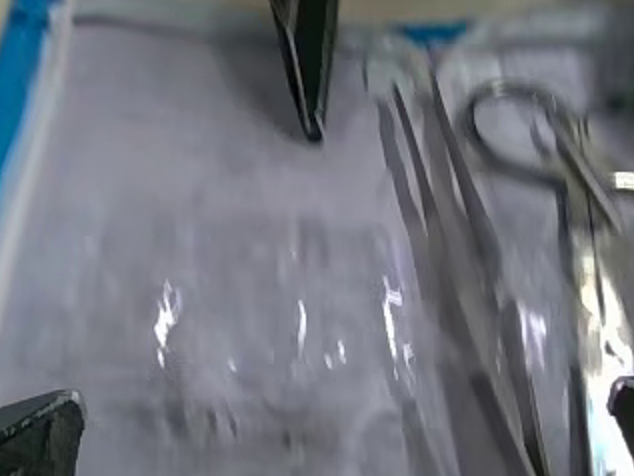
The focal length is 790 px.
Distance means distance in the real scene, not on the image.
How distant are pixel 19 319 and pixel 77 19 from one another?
2.98 inches

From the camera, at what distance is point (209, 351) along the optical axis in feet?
0.39

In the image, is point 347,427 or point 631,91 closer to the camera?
point 347,427

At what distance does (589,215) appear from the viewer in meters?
0.14

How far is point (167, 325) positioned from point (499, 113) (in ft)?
0.25

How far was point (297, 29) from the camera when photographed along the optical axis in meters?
0.15

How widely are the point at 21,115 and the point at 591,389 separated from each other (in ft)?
0.37

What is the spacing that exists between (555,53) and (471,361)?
7.8cm

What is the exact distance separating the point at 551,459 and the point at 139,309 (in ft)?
0.22

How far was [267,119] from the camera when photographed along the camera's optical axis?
0.513ft

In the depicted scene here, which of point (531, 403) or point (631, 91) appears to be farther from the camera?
point (631, 91)

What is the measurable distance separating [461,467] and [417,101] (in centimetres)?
7.6

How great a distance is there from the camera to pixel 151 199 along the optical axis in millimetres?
139

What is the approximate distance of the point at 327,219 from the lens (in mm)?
140

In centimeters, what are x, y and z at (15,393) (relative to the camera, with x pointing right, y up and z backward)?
(-4.5, -2.3, -11.3)

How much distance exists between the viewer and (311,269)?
0.13 metres

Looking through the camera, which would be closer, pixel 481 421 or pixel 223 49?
pixel 481 421

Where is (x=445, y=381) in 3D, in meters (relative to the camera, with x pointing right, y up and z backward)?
(0.019, -0.022, -0.120)

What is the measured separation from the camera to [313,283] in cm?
13.0

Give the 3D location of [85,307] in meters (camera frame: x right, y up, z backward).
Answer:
(-0.037, -0.011, -0.123)

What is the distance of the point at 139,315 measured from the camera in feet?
0.41
